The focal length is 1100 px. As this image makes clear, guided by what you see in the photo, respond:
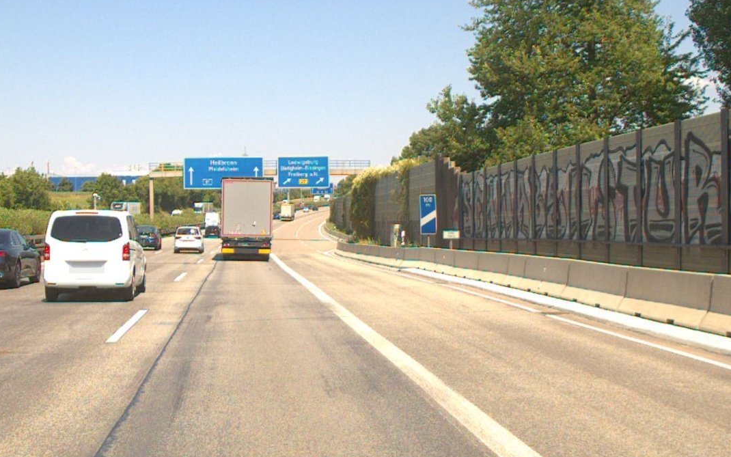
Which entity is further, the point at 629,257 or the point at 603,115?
the point at 603,115

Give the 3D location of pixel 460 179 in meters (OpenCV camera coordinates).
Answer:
(3.46, -1.70, 40.99)

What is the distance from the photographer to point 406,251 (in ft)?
151

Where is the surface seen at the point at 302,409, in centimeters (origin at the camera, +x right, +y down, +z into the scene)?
(-54, 149, 950)

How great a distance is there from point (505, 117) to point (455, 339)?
120ft

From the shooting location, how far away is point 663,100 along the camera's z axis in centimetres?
4263

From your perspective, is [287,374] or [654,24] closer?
[287,374]

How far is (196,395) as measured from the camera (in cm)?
1018

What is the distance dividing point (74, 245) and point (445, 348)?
30.4 feet

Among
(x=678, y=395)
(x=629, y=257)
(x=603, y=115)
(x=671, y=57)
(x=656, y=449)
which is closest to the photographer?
(x=656, y=449)

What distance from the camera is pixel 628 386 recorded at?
37.3 feet

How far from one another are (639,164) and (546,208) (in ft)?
22.9

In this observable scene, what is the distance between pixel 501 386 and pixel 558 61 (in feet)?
108

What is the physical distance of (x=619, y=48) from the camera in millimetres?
42581

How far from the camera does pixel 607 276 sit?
21.3 meters

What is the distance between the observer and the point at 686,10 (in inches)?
1709

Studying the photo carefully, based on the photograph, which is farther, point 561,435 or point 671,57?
point 671,57

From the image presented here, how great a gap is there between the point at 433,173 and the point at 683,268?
95.3 ft

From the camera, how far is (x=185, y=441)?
800cm

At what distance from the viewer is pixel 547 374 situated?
1229cm

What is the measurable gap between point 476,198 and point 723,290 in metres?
22.4

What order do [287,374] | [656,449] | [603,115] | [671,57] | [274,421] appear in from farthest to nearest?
1. [603,115]
2. [671,57]
3. [287,374]
4. [274,421]
5. [656,449]

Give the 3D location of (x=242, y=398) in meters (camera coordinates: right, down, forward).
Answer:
(-1.13, 1.49, 10.10)
